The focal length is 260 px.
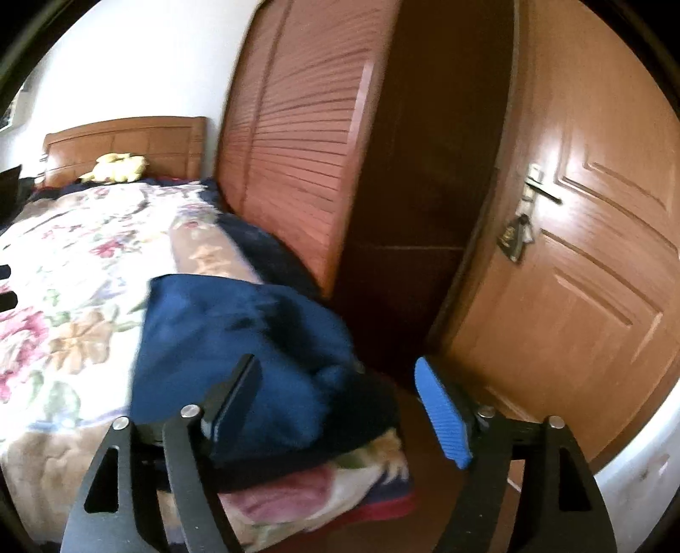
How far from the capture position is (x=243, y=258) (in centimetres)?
49.2

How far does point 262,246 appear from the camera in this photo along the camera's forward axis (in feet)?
1.865

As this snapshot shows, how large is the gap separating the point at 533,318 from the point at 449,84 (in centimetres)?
57.5

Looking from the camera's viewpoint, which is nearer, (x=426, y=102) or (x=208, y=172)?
(x=426, y=102)

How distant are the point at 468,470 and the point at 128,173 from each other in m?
1.949

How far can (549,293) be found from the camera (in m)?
0.496

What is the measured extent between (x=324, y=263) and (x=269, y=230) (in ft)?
0.881

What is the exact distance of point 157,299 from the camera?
293 mm

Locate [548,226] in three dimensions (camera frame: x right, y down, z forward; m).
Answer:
(0.508, -0.141, 0.474)

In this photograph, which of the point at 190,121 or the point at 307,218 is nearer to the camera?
the point at 307,218

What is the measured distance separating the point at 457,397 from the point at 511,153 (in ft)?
2.276

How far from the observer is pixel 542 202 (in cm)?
47.5

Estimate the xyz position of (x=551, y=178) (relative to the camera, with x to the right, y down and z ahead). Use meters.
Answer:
(0.512, -0.256, 0.438)

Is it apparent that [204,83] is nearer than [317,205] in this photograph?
No

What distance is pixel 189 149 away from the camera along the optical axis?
156.2cm

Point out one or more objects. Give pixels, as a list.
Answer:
- door (595, 264)
- wardrobe (425, 170)

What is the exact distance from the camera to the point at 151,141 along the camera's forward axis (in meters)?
1.353

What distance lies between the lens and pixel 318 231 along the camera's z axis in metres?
0.494
